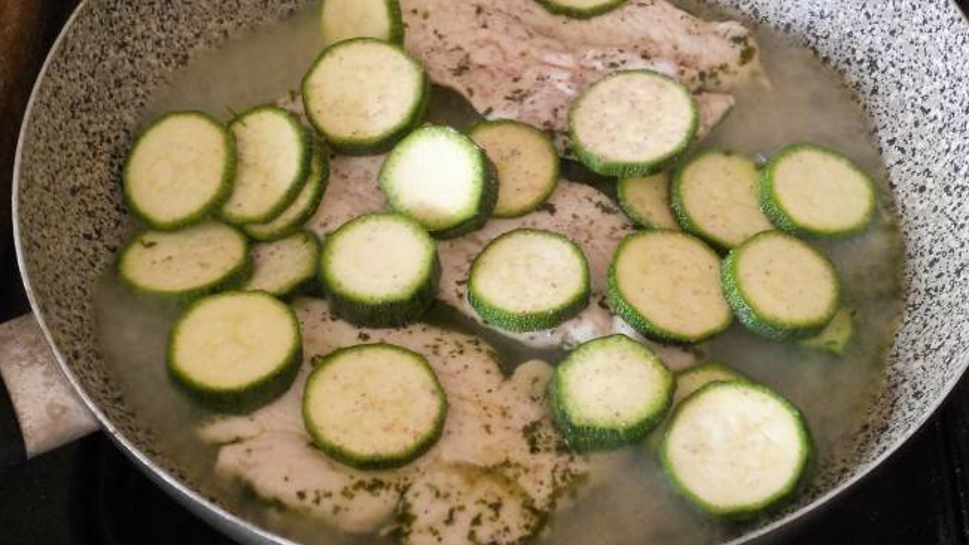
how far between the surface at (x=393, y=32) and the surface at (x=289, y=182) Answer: Approximately 72 mm.
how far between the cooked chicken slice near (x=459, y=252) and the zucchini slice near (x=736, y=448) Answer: Approximately 108 mm.
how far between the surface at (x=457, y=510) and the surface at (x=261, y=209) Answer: Approximately 113 mm.
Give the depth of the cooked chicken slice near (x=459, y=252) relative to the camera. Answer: Approximately 560 mm.
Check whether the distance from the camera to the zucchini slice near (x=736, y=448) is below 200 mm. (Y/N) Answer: N.
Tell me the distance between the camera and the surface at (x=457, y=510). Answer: Approximately 504 mm.
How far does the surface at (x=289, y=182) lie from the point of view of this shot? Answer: Approximately 556 mm.
